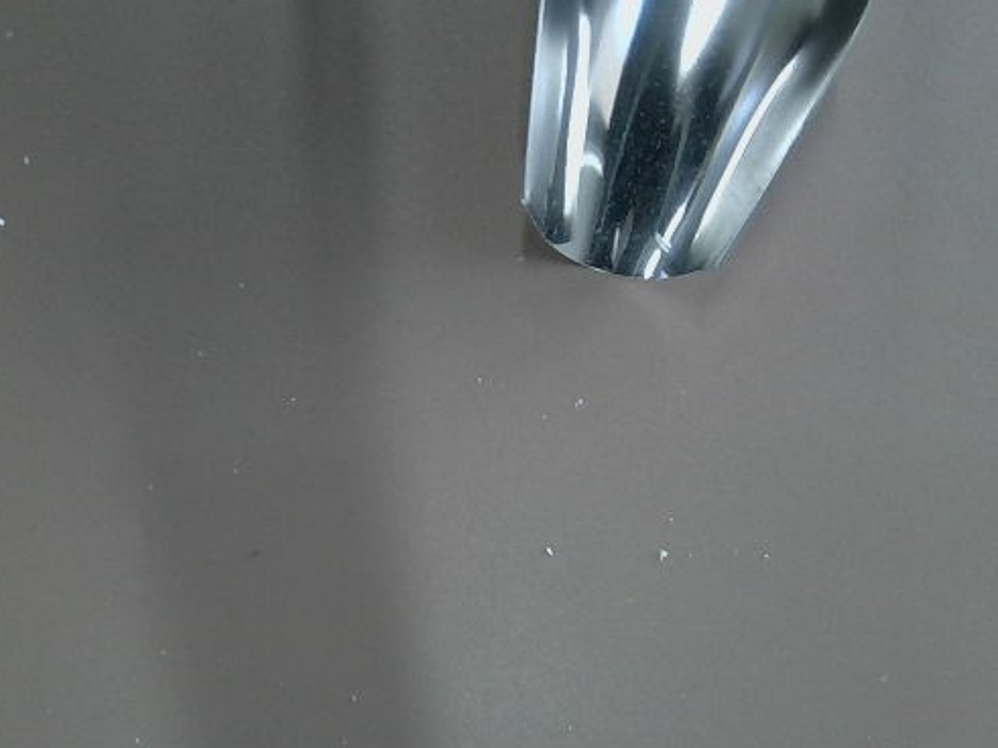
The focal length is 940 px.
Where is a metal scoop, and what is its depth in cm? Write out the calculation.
Location: (702, 23)
Edges: (536, 71), (817, 98)
Apparent size = √((817 − 536)² + (98 − 71)²) = 282 px
Actual size ≈ 8.9 cm
Distance from the camera = focal length × actual size ÷ apparent size = 940 × 8.9 ÷ 282 = 29.7 cm
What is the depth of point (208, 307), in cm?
33.2
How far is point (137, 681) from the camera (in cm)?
34.9
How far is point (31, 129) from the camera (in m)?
0.326
